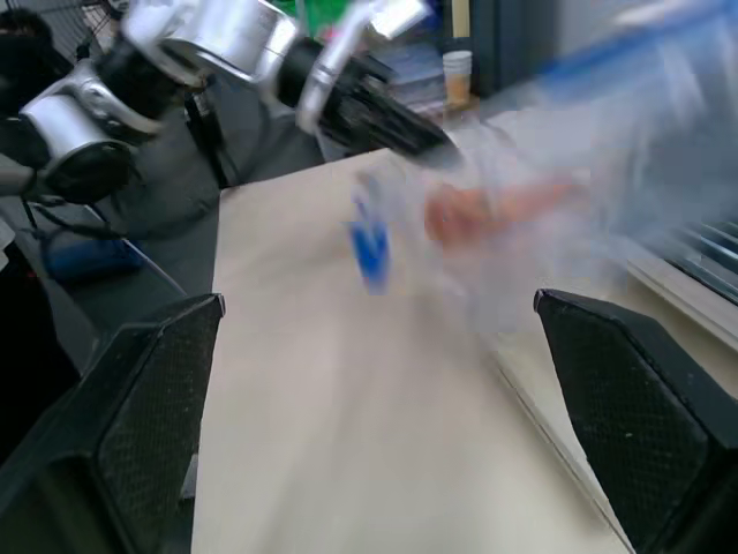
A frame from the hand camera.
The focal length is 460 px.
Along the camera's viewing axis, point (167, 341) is 0.074 m out.
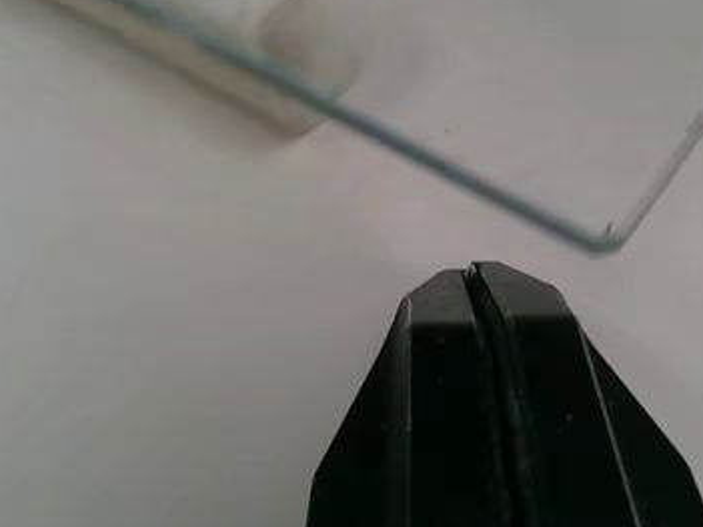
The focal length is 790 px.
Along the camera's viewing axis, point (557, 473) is 0.061 m out.
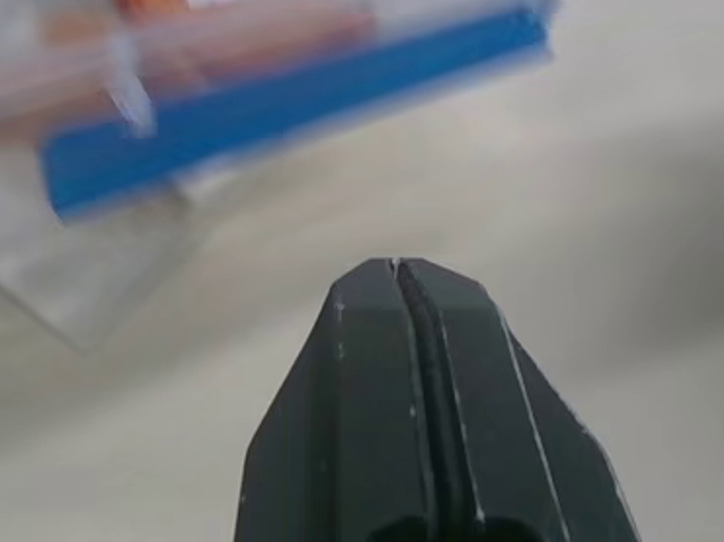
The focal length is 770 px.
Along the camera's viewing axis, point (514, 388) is 0.068 m out.
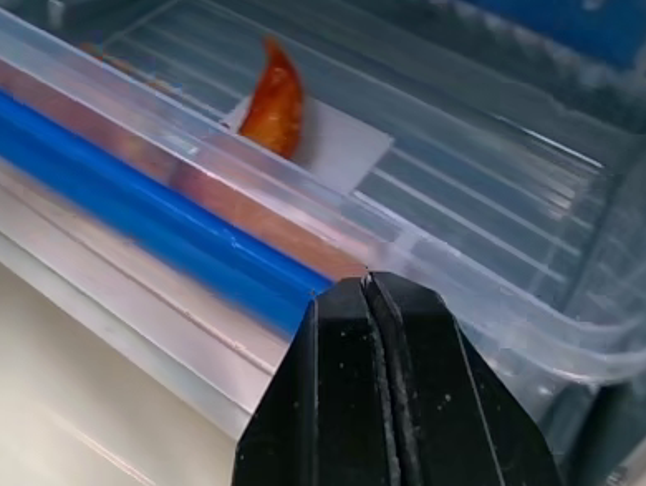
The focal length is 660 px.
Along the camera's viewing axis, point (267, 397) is 0.070 m out.
